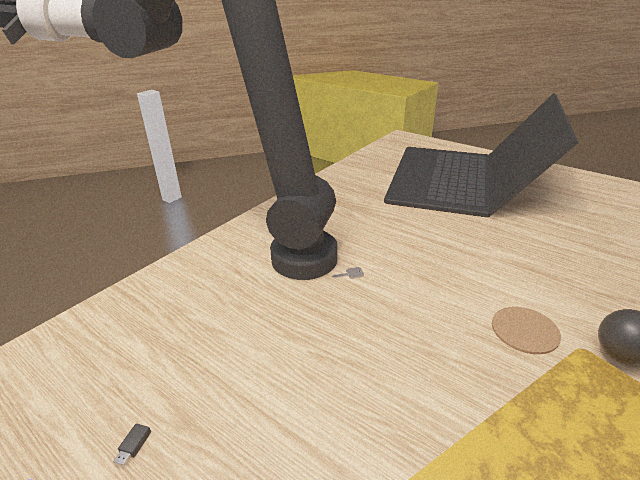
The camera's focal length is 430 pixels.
Input: Relative to the camera, is point [306, 215] nearer than the laptop at pixel [483, 173]? (yes/no)
Output: yes
Input: So how far away from us is the USB stick at pixel [132, 444] in this picture in mm? Answer in a sentence.
Output: The depth is 445 mm.
Input: How far into the scene is point [222, 68], counting from the camera in mm? Answer in a sentence.
Output: It's roughly 2468 mm from the lens.
Input: How far is the coaster at pixel [526, 330] from me, looking through this camera in mm? Tell me briefly.
Output: Estimated at 579 mm.
Input: distance camera point [73, 44]
(in mm) Tell me briefly.
Output: About 2215 mm from the camera.
Input: What's the distance between the USB stick at pixel [132, 444] and point [439, 122] in mm? Tell me briefly.
Output: About 2977 mm apart.
Input: How much distance separates the camera from point [286, 177] in mm? Tell me briefly.
Output: Roughly 614 mm from the viewpoint.
Input: Tell which is farther away: point [439, 122] or point [39, 6]. Tell me briefly.
Output: Farther: point [439, 122]
